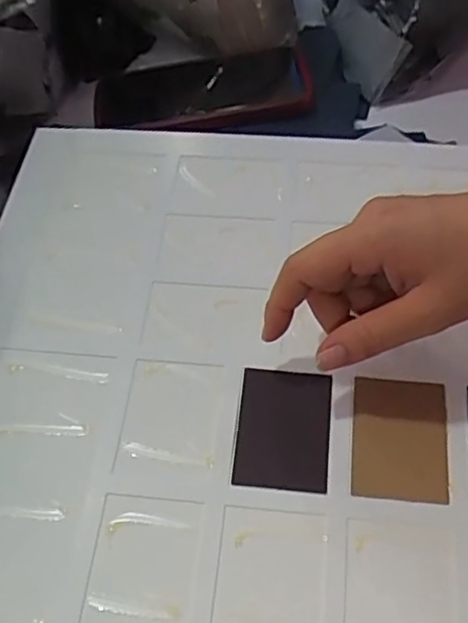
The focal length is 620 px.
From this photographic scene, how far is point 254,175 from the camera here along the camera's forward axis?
1.416 ft

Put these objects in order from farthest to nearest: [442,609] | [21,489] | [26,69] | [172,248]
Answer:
1. [26,69]
2. [172,248]
3. [21,489]
4. [442,609]

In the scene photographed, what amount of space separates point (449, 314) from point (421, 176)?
16.9 cm

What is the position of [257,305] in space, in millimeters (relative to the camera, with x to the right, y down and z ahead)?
(14, -1, 365)

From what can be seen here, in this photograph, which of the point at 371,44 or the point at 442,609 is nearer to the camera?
the point at 442,609

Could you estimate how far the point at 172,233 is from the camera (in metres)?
0.405

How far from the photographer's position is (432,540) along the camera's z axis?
0.286 m

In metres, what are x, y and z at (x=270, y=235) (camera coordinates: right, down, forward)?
(0.023, -0.045, 0.400)

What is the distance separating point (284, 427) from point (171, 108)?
0.374 meters

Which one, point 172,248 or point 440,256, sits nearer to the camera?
point 440,256

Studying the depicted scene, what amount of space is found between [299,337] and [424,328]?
7.9cm

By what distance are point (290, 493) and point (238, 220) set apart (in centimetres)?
18.3

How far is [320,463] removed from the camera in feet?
1.016

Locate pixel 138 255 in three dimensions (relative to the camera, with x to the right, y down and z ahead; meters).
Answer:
(-0.059, -0.032, 0.394)

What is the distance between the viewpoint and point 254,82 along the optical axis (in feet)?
1.994

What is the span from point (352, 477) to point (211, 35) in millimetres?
408

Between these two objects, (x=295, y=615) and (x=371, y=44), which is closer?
(x=295, y=615)

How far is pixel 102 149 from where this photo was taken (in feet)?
1.506

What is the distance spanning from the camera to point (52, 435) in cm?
32.4

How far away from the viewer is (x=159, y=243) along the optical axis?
0.398 m

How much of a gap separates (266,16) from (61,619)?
1.615ft

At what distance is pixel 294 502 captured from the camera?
29.9 cm

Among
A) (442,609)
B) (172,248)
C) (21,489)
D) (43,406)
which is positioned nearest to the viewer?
(442,609)
